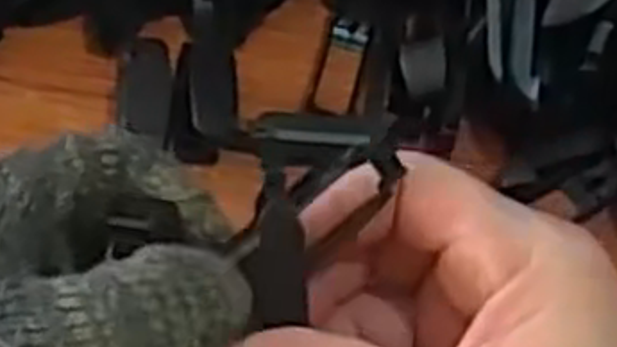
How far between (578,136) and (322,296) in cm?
13.7

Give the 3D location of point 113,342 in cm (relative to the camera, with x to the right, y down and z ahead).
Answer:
(-4.2, 3.7, 27.1)

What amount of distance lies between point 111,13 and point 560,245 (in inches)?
7.45

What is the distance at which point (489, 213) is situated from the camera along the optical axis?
0.307 m

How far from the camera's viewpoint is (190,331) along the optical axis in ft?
0.924

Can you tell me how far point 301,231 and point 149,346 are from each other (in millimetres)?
54

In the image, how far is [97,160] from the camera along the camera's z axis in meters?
0.312

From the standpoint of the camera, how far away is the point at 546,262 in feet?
0.990

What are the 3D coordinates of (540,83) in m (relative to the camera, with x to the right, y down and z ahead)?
(0.074, -0.029, 0.415)

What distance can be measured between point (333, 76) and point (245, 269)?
0.524 ft

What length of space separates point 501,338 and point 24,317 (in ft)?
0.357

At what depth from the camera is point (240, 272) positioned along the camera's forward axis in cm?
29.8

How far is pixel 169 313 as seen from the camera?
0.278 m

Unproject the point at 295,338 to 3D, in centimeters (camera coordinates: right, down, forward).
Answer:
(-0.3, 3.8, 29.6)

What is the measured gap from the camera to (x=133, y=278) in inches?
10.98

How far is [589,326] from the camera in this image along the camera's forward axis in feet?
0.965

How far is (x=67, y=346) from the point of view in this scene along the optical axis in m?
0.270
